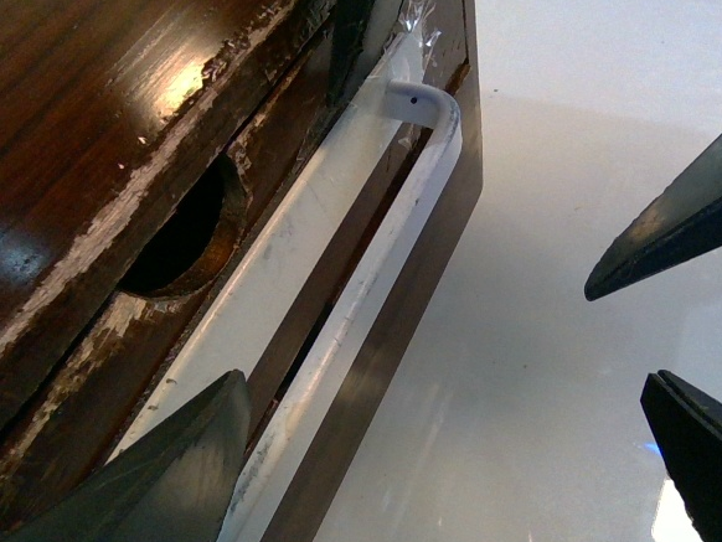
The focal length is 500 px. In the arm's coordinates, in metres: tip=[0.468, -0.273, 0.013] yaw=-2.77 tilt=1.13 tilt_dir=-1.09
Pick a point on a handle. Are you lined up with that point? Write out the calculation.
Handle: pixel (372, 290)
Going straight down, the gripper lands at: (488, 525)
Error right in the picture: about -0.018 m
Error up in the picture: about 0.032 m
Picture right, in the arm's axes = (cos(yaw), sin(yaw)) = (cos(-2.77), sin(-2.77)) = (-0.932, -0.363)
Picture up, in the arm's axes = (-sin(yaw), cos(yaw)) = (0.363, -0.932)
Move = error right * picture right + error up * picture up = -0.018 * (-0.932, -0.363) + 0.032 * (0.363, -0.932) = (0.028, -0.023) m
Target = tip + move = (0.468, -0.273) + (0.028, -0.023) = (0.496, -0.296) m
Distance to move = sqrt(0.028^2 + (-0.023)^2) = 0.036 m
Lined up (within 0.02 m)? 0.036 >= 0.02, so no
